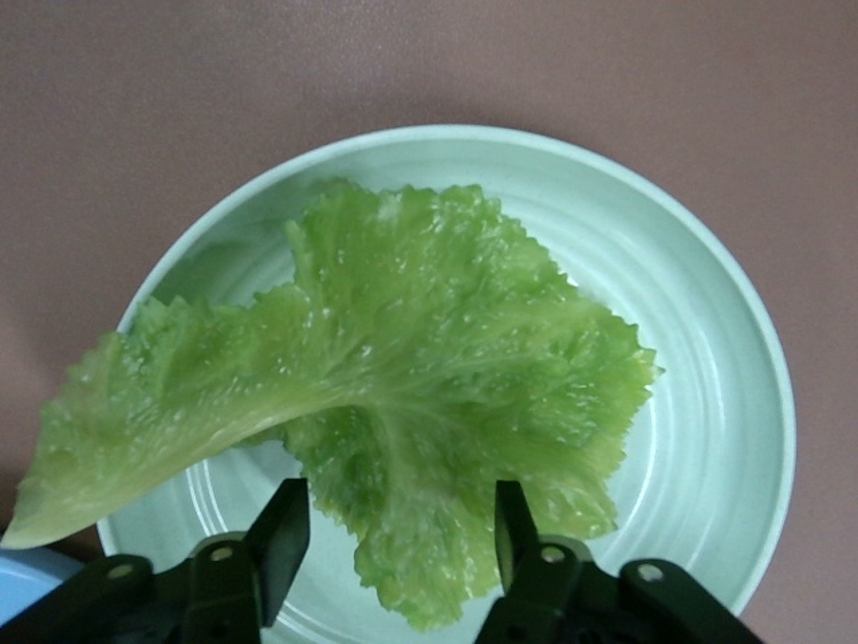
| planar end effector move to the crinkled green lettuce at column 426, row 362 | 0.9 cm right, 5.6 cm up |
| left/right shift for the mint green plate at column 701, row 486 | 9.5 cm right |
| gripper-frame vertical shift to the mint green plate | 1.2 cm up |
